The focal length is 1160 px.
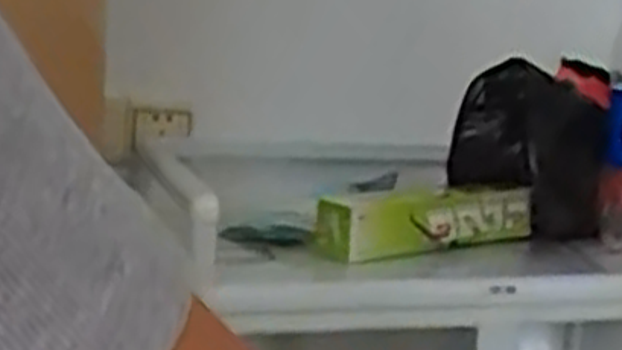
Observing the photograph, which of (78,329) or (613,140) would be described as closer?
(78,329)

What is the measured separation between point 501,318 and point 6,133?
99.6 cm

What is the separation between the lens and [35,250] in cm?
21.3

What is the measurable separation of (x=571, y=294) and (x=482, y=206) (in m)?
0.142

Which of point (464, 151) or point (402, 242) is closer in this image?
point (402, 242)

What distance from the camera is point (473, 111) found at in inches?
52.26

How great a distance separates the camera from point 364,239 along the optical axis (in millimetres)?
1215

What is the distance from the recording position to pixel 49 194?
218 millimetres

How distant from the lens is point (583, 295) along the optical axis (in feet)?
4.074

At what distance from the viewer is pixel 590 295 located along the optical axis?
123.9 cm

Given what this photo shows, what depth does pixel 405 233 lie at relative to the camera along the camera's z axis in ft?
4.045

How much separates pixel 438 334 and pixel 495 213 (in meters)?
0.168

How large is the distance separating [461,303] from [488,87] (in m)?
0.264

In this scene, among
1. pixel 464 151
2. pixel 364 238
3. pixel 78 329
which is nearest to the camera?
pixel 78 329

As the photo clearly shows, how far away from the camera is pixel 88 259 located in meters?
0.221

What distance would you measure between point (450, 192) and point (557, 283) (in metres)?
0.171

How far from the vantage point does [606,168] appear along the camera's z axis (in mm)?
1272

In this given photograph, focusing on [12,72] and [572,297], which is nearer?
[12,72]

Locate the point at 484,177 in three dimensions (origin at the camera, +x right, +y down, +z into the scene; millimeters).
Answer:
(201, 2, 1341)

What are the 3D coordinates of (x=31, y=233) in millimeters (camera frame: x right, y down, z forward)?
(-50, 11, 213)

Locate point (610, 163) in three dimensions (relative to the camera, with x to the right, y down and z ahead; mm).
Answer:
(331, -13, 1265)

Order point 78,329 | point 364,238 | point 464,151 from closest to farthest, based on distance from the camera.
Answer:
point 78,329
point 364,238
point 464,151

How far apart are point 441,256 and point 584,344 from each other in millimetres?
381
